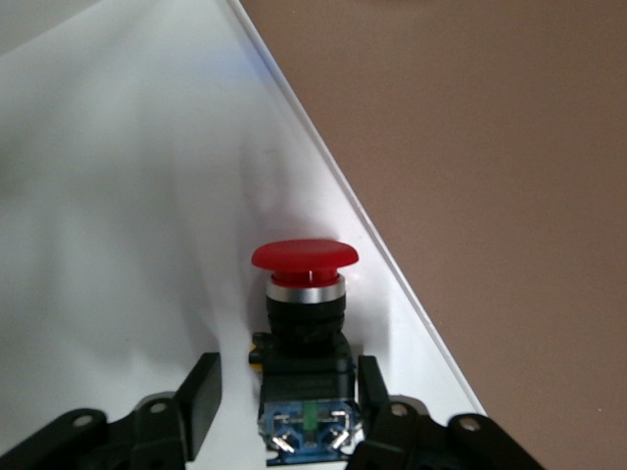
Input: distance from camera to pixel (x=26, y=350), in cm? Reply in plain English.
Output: From the lens, pixel (x=26, y=350) is about 17.2 centimetres away.
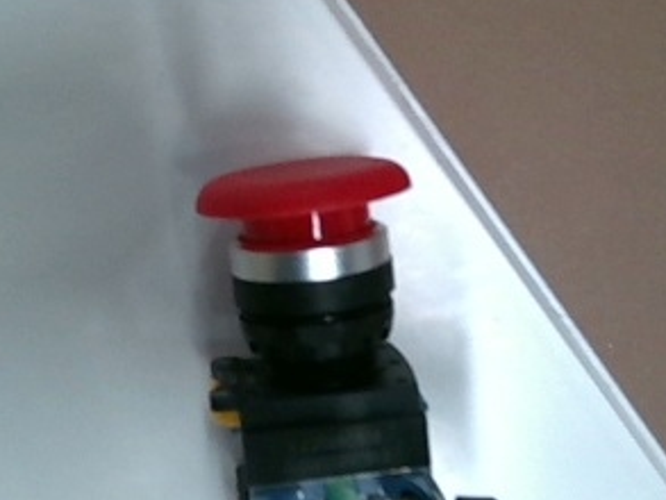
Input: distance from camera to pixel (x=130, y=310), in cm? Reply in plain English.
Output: From the lens, pixel (x=130, y=310) is about 20.0 centimetres away.
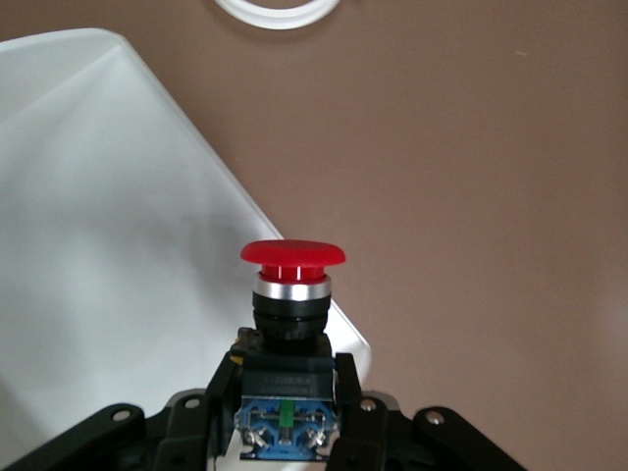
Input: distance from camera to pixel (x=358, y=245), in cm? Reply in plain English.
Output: From the lens, pixel (x=358, y=245) is about 40.7 centimetres away.
